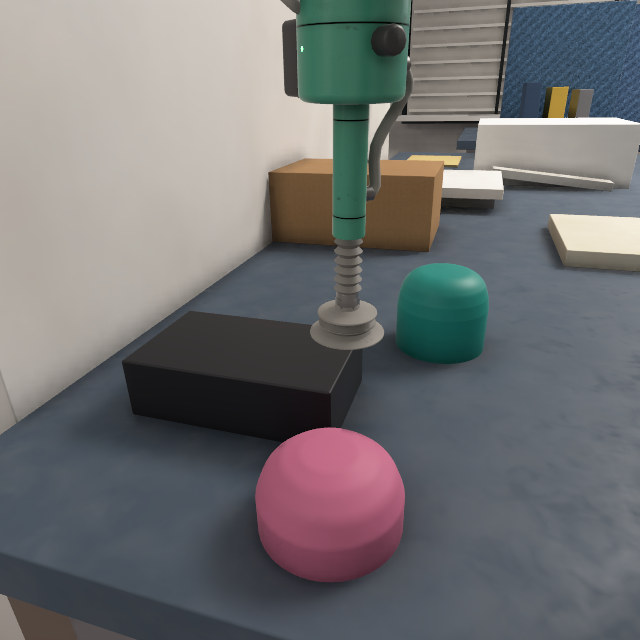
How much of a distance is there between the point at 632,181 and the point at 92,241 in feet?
5.478

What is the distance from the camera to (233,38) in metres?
0.783

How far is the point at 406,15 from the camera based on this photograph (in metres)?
0.215

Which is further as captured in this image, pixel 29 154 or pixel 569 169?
pixel 569 169

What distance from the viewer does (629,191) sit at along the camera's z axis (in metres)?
1.437

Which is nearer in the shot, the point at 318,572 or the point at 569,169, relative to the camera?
the point at 318,572

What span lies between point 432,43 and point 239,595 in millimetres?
5149

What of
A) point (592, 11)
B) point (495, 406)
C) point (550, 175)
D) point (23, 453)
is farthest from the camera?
point (592, 11)

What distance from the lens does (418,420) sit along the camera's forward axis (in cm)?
46.1

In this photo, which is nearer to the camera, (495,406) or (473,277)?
(495,406)

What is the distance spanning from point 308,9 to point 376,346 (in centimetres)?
42.5

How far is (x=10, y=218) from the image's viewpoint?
1.447 ft

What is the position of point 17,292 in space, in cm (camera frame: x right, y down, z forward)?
(-27.9, -2.5, 45.6)

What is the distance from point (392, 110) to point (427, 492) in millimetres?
274

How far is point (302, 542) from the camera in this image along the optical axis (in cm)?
30.1

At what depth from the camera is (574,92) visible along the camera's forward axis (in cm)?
211.2

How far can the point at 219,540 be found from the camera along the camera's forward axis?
0.341 m

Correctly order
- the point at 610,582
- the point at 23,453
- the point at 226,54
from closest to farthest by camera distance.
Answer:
the point at 610,582 < the point at 23,453 < the point at 226,54

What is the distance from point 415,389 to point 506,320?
0.724ft

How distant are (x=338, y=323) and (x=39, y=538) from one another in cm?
26.4

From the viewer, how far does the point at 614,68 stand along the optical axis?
2154 mm

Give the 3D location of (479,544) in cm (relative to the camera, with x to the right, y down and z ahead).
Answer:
(10.8, 15.2, 33.4)

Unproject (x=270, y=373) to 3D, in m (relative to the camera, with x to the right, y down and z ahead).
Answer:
(-0.043, 0.046, 0.426)
